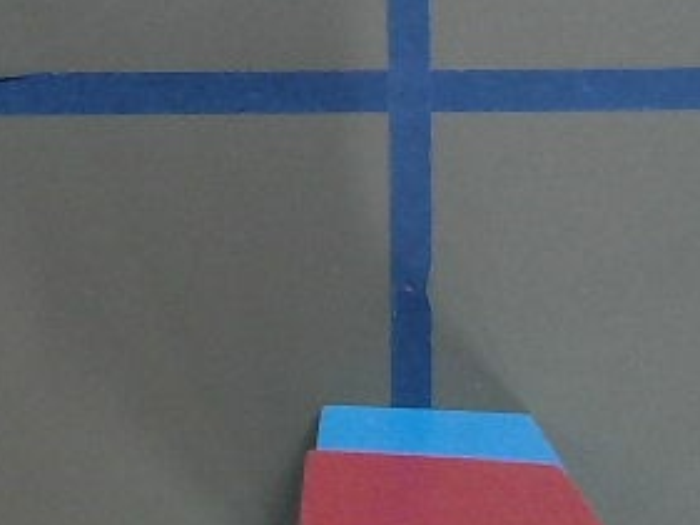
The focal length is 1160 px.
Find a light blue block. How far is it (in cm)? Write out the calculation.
Pixel: (352, 426)
Endpoints: (321, 425), (547, 439)
Size in pixels = sqrt((547 - 321)**2 + (439 - 425)**2) = 226 px
Actual size ~ 5.0 cm
Distance from the camera = focal length * actual size / size in pixels = 1160 * 5.0 / 226 = 25.7 cm
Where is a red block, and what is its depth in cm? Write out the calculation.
Pixel: (364, 501)
Endpoints: (302, 501), (586, 501)
Size in pixels = 586 - 302 = 284 px
Actual size ~ 5.3 cm
Distance from the camera = focal length * actual size / size in pixels = 1160 * 5.3 / 284 = 21.6 cm
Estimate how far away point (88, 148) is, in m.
0.27
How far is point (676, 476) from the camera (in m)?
0.28
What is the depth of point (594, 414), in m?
0.28
